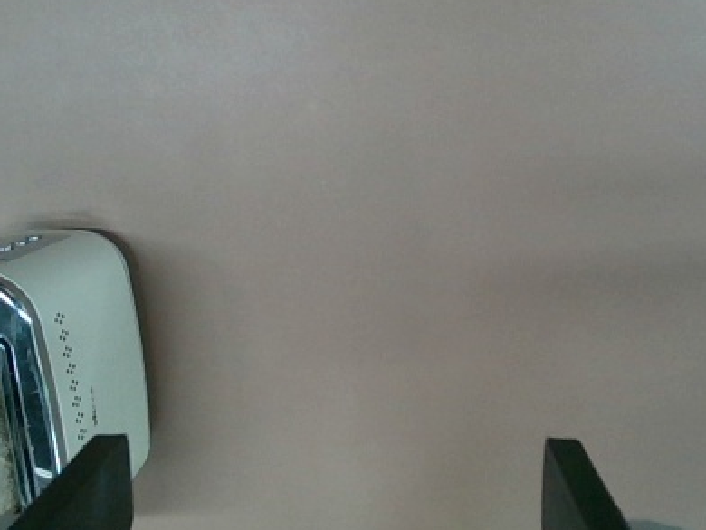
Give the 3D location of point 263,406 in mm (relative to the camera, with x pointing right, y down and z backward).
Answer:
(-85, 135, -690)

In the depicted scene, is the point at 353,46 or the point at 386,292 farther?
the point at 386,292

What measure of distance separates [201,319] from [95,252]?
11.7 cm

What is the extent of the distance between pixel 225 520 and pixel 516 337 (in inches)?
13.52

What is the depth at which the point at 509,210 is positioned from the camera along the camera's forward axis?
624 mm

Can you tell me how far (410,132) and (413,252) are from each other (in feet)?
0.356

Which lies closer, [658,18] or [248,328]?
[658,18]

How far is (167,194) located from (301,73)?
16.6 cm

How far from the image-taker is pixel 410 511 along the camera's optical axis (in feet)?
2.307

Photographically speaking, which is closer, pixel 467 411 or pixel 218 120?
pixel 218 120

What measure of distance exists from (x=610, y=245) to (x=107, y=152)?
0.465 m

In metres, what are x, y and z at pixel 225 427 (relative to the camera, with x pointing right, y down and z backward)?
(-0.123, 0.157, -0.699)

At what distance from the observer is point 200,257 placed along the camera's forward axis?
659mm

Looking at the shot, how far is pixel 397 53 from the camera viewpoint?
59.9cm

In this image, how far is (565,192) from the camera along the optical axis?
616mm

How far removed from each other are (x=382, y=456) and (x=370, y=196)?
25.5 centimetres

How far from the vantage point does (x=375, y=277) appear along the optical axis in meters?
0.649

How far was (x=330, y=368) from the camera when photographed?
2.213ft

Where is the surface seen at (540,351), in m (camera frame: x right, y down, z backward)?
(0.175, 0.080, -0.653)

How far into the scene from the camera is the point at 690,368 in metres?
0.645

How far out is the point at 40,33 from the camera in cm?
62.2
